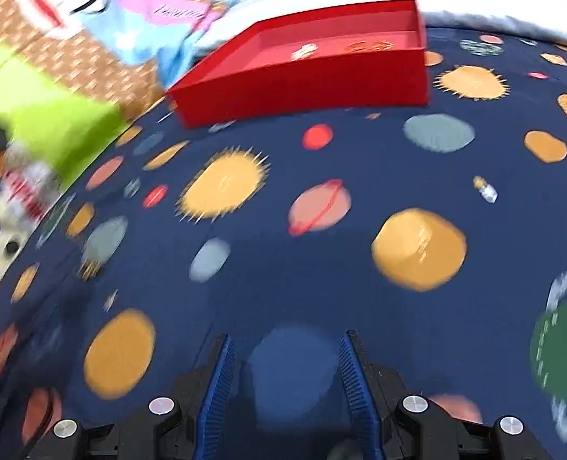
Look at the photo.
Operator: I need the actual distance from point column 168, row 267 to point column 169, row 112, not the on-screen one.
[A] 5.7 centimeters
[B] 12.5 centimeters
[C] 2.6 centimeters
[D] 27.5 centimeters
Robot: D
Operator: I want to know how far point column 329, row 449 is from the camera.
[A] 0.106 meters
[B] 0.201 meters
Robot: A
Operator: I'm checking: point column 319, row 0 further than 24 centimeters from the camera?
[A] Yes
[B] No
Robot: A
